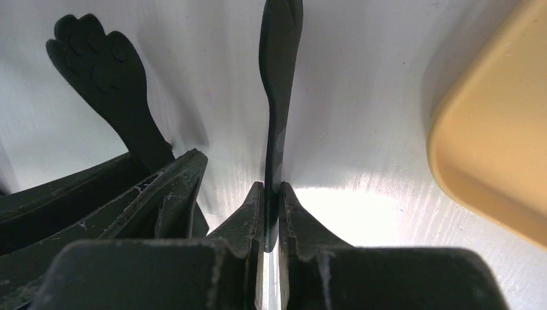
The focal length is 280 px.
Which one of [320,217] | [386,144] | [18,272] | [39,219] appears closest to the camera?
[18,272]

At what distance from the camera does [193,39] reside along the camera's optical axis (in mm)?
132

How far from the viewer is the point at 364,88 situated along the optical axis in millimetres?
124

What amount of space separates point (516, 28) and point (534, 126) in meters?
0.040

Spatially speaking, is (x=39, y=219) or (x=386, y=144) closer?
(x=39, y=219)

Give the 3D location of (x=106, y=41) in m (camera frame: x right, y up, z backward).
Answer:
(-0.072, 0.049, -0.117)

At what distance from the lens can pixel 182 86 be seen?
144mm

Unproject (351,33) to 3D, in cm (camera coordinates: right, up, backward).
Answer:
(3.2, 5.1, -11.5)

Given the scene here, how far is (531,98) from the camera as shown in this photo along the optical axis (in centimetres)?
10.8

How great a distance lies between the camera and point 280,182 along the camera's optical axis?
5.69 inches

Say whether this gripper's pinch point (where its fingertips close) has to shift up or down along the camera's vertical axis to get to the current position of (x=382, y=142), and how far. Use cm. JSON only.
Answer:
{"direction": "up", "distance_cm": 2.3}

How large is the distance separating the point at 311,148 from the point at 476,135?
0.237 ft

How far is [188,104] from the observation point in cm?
14.7

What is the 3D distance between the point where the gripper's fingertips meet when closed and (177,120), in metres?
0.064

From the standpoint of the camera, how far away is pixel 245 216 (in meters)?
0.095

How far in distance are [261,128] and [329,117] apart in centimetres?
3.5

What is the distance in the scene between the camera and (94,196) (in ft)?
0.401

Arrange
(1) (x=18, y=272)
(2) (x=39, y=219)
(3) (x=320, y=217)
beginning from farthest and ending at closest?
(3) (x=320, y=217)
(2) (x=39, y=219)
(1) (x=18, y=272)

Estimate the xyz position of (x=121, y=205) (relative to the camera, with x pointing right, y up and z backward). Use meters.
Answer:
(-0.058, -0.019, -0.103)

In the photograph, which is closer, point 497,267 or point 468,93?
point 468,93

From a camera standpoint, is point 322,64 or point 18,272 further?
point 322,64

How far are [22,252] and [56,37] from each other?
0.076m

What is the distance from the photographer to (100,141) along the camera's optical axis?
17.3 centimetres

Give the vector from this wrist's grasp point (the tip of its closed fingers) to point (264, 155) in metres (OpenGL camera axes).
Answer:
(-0.004, 0.016, -0.001)

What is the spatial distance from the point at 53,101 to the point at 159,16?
0.095 m

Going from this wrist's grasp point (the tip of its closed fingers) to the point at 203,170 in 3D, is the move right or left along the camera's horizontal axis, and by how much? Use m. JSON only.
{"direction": "left", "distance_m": 0.037}

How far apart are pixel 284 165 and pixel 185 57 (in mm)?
74
